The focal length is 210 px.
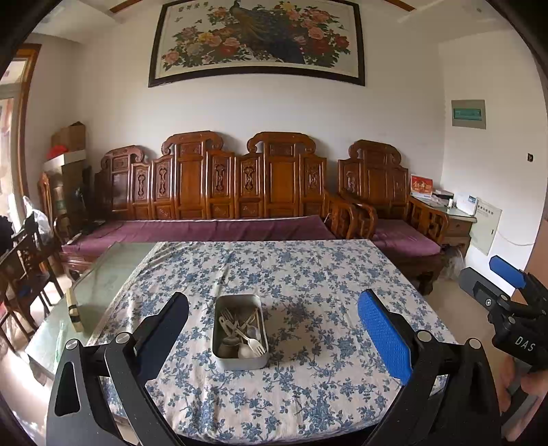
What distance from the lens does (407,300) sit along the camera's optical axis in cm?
58.9

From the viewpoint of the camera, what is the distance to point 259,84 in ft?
4.376

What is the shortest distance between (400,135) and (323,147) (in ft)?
2.542

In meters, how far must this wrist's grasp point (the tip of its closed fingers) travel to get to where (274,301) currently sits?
0.519

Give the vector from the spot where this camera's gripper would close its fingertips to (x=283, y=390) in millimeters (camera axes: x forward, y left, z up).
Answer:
(222, -21, -293)

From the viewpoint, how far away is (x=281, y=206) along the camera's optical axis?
1.588 metres

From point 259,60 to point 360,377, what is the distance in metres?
1.900

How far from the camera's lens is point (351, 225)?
3.534ft

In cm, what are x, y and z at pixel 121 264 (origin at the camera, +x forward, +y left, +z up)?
(73.9, 66.5, -13.5)

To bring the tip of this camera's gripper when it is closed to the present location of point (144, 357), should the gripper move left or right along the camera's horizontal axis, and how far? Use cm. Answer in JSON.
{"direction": "left", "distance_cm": 5.1}

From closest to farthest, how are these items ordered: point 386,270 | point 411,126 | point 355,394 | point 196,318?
1. point 355,394
2. point 196,318
3. point 386,270
4. point 411,126

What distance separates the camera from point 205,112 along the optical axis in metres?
1.391

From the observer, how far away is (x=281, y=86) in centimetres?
134.7

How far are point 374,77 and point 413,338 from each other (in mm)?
2033

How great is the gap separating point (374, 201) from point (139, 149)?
6.686 feet

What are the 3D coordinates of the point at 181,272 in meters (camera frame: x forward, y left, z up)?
(0.727, 0.345, -0.146)

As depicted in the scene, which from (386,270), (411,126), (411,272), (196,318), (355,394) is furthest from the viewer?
(411,126)

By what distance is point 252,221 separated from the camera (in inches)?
59.07

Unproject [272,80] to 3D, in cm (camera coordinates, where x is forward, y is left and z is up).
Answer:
(132.2, 0.7, 118.3)

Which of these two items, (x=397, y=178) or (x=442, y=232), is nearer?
(x=442, y=232)

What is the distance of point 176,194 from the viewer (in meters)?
1.519

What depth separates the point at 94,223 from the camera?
53.93 inches

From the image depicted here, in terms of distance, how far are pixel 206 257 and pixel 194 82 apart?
55.76 inches

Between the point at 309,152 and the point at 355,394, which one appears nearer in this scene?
the point at 355,394

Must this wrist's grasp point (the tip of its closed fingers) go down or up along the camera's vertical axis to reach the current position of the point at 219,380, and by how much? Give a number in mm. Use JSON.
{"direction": "down", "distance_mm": 283}

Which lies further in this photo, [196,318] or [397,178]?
[397,178]

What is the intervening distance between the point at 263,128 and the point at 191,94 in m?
0.666
